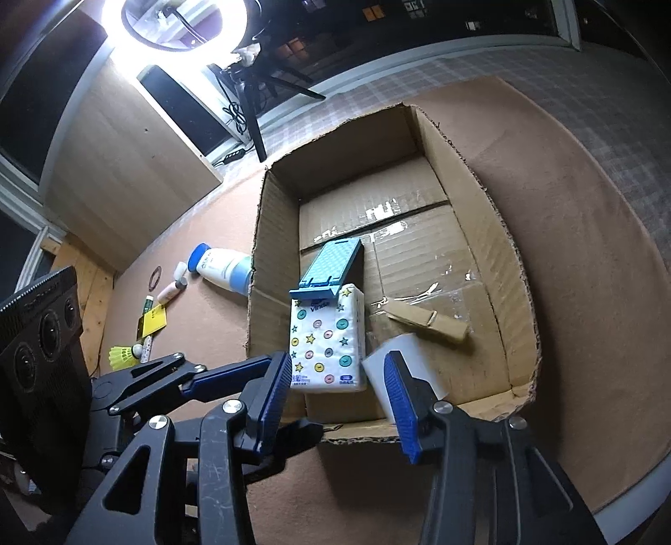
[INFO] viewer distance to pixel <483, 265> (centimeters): 15.4
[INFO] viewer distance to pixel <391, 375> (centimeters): 10.0
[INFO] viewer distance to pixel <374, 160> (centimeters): 24.6
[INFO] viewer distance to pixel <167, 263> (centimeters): 44.1
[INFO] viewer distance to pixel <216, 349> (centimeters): 27.4
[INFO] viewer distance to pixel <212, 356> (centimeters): 27.3
